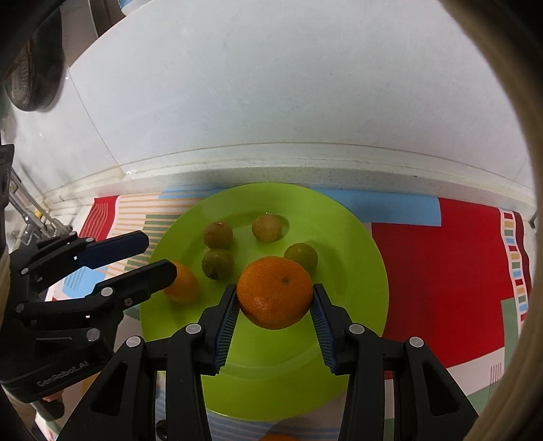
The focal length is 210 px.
Since the smaller orange located at (183, 290) won't move, the green plate located at (274, 376) must go to the left in the image to meet it.
The way the green plate located at (274, 376) must go, vertically in the frame, to land at the smaller orange located at (183, 290) is up.
Moving the smaller orange located at (183, 290) over to the larger orange located at (274, 287) requires a horizontal shift in the frame to the right.
toward the smaller orange located at (183, 290), the camera-relative depth direction for the larger orange located at (274, 287): farther
Considering only the image's vertical axis, the way the larger orange located at (274, 287) lies from the green plate located at (274, 376) is up.
